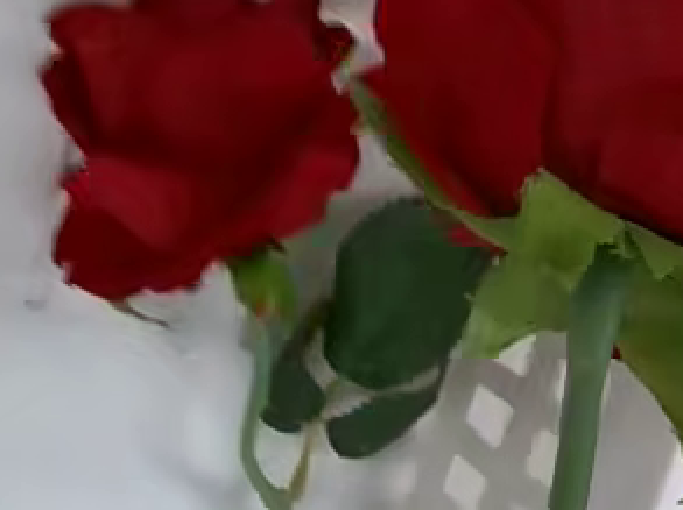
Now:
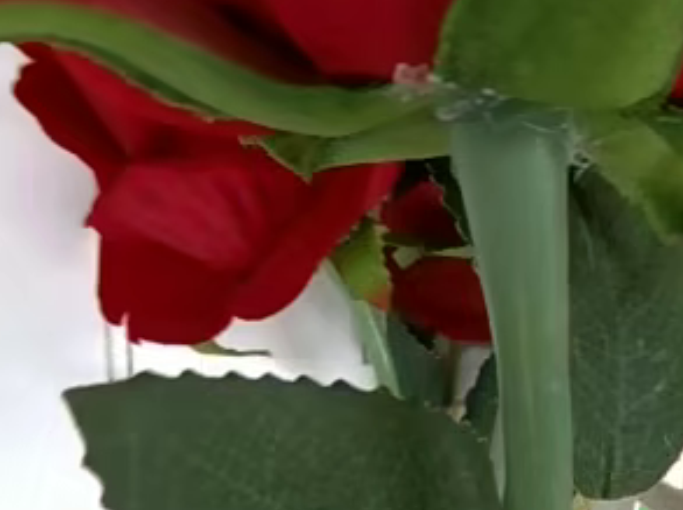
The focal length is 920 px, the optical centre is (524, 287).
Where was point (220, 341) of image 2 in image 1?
[132, 303]
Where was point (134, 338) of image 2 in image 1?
[69, 282]
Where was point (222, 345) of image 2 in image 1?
[133, 307]
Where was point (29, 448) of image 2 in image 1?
out of view
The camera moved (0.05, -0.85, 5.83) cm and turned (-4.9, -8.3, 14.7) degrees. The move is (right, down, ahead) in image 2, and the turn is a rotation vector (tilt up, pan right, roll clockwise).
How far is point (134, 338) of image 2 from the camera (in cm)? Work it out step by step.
In image 1: (69, 282)
Lens distortion: small
With the camera's turn undone = (69, 282) rotated by (4.9, 8.3, -14.7) degrees = (227, 299)
Disparity in x = 227 - 134 = 93 px
Pixels from centre = 227 - 524 = -297 px
Depth = (focal length * move right - pixels from centre * move ahead) / disparity = (920 * 0.05 - (-297) * 5.83) / 93 = (46 - (-1731.51)) / 93 = 1777.51 / 93 = 19.1 cm
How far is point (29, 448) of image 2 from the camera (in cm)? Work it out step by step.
In image 1: out of view, so can't triangulate
Depth ~ 21.2 cm
